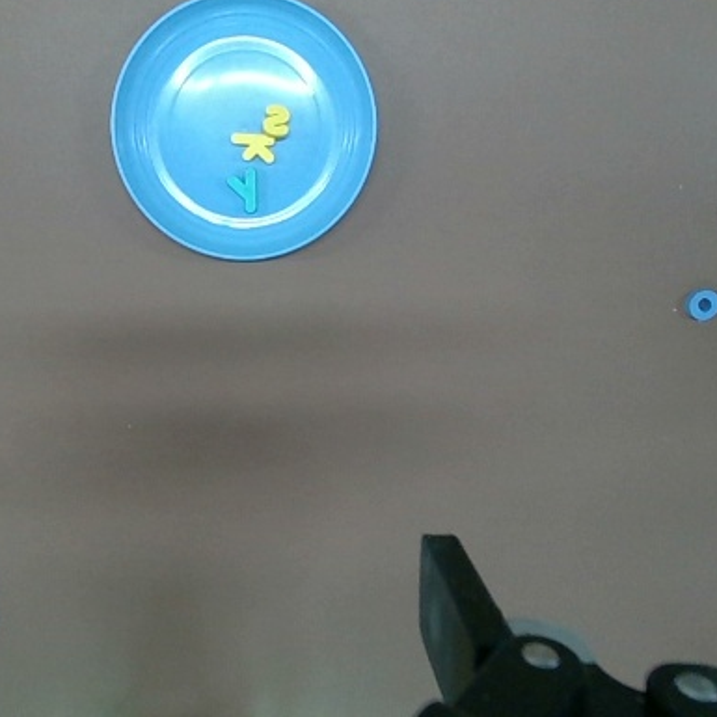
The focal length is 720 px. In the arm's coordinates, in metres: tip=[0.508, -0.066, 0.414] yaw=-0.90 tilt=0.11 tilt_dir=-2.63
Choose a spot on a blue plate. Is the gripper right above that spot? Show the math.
Blue plate: pixel (243, 101)
Going straight down, the gripper lands at: (250, 256)
Gap right in the image ~ -0.003 m
Gap up in the image ~ 0.117 m
Image right, in the arm's axes = (cos(yaw), sin(yaw)) = (cos(-0.90), sin(-0.90)) = (0.622, -0.783)
Image up, in the arm's axes = (-sin(yaw), cos(yaw)) = (0.783, 0.622)
Move = gap right * image right + gap up * image up = -0.003 * (0.622, -0.783) + 0.117 * (0.783, 0.622) = (0.090, 0.075) m
New position = tip + move = (0.508, -0.066) + (0.090, 0.075) = (0.598, 0.009) m
Length of the move = sqrt(0.090**2 + 0.075**2) = 0.117 m
Lined up (within 0.02 m)? 0.117 >= 0.02, so no
